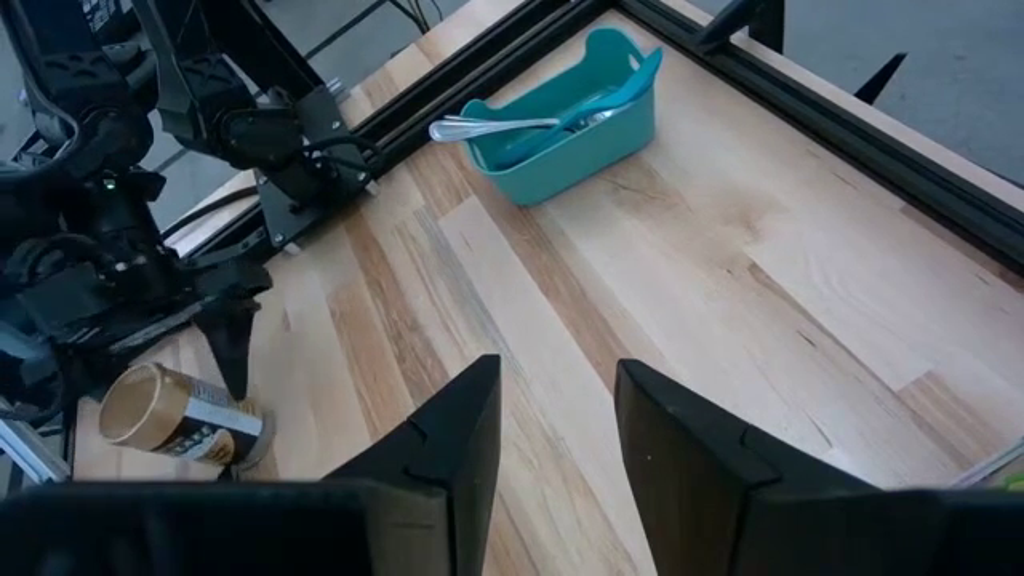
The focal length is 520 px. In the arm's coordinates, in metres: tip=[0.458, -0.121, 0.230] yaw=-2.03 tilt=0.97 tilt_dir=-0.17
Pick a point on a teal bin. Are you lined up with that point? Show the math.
Teal bin: pixel (596, 146)
Where the gripper would land, going straight down: (691, 525)
Error right in the image ~ -0.021 m
Error up in the image ~ 0.271 m
Image right, in the arm's axes = (cos(yaw), sin(yaw)) = (cos(-2.03), sin(-2.03)) = (-0.443, -0.896)
Image up, in the arm's axes = (-sin(yaw), cos(yaw)) = (0.896, -0.443)
Move = error right * image right + error up * image up = -0.021 * (-0.443, -0.896) + 0.271 * (0.896, -0.443) = (0.252, -0.101) m
Target = tip + move = (0.458, -0.121) + (0.252, -0.101) = (0.710, -0.222) m
Length of the move = sqrt(0.252**2 + (-0.101)**2) = 0.271 m
Lined up (within 0.02 m)? 0.271 >= 0.02, so no
